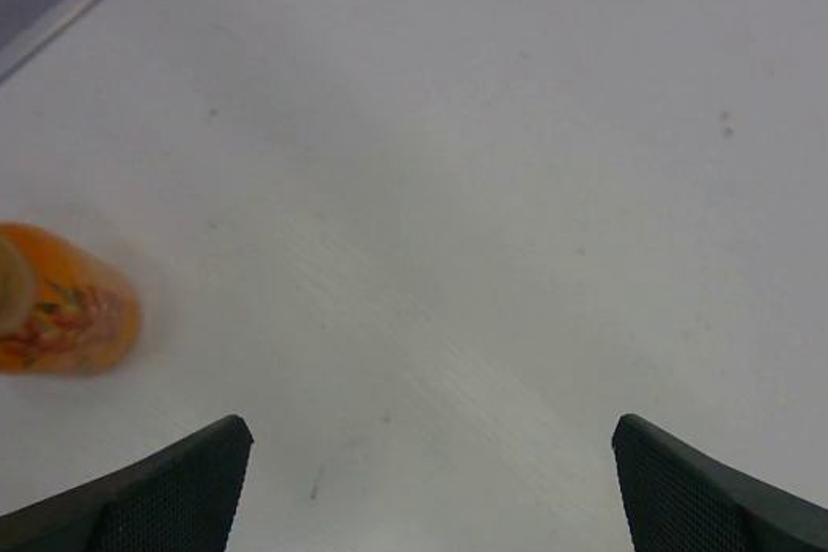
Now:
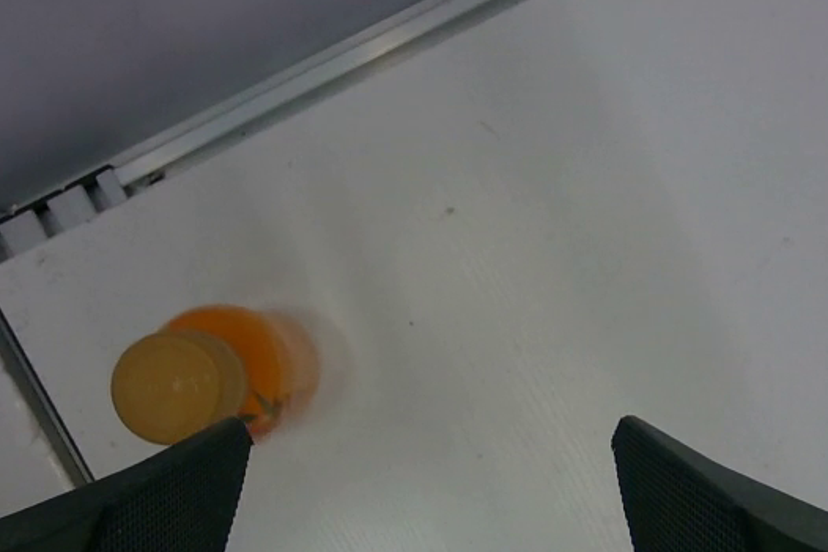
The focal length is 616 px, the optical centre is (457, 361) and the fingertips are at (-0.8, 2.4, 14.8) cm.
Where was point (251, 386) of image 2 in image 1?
[42, 276]
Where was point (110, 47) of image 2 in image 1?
out of view
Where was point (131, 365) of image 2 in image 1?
out of view
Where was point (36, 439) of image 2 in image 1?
out of view
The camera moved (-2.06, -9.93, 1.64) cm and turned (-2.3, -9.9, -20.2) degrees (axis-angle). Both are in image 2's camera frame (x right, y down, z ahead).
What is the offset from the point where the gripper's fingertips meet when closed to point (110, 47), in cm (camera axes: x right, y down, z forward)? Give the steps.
Match in image 1: out of view, so can't triangulate
Estimated depth ≈ 27.7 cm
Right of the camera ≈ -15.8 cm
Down from the camera ≈ -14.3 cm
From the fingertips = (right, down, depth) - fingertips = (-15.8, -14.3, 27.7) - (-0.8, 2.4, 14.8) = (-15.0, -16.7, 12.9) cm
Between the fingers? no
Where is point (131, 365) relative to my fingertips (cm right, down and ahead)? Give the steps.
Match in image 1: out of view, so can't triangulate
Estimated depth ≈ 20.1 cm
Right of the camera = (x - centre x) * depth / focal length = (131 - 457) * 20.1 / 616 = -10.6 cm
Down from the camera = (y - centre y) * depth / focal length = (365 - 361) * 20.1 / 616 = 0.1 cm
From the fingertips = (right, down, depth) - fingertips = (-10.6, 0.1, 20.1) - (-0.8, 2.4, 14.8) = (-9.8, -2.3, 5.3) cm
Between the fingers? no
